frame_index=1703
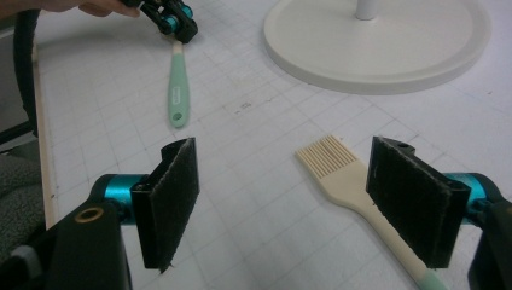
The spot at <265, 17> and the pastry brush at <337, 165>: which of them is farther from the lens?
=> The spot at <265, 17>.
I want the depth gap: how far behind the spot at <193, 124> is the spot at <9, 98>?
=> About 122.4 cm.
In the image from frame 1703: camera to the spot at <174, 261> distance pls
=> About 15.2 cm.
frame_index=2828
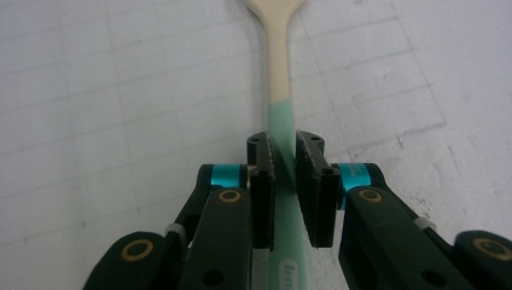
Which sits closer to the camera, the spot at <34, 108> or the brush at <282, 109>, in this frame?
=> The brush at <282, 109>.
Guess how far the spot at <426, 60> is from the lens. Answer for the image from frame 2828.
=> About 12.8 cm.
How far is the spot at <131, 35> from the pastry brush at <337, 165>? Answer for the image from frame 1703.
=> About 31.0 cm.
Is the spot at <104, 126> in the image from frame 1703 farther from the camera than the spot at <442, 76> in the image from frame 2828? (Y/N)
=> Y.
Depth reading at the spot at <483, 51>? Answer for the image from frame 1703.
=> About 22.3 cm.
